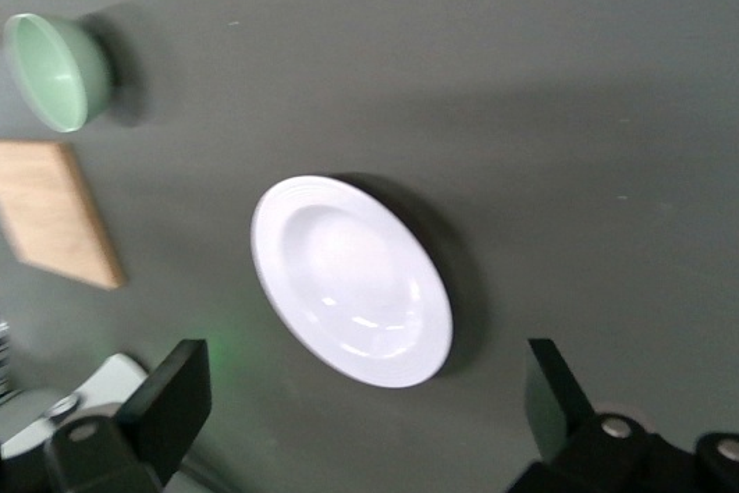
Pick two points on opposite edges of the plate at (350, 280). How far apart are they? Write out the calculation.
Real size ~ 22.1 cm
Opposite edges: (264, 194), (439, 370)
Apparent size = sqrt((439 - 264)**2 + (370 - 194)**2) = 248 px
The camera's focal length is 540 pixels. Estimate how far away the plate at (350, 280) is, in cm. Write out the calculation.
Depth = focal length * real size / apparent size = 540 * 22.1 / 248 = 48.1 cm
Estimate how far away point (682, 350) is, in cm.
36.6
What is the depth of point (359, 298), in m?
0.517
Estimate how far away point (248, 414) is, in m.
0.773
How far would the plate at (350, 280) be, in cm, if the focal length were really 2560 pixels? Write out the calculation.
Depth = focal length * real size / apparent size = 2560 * 22.1 / 248 = 228.1 cm
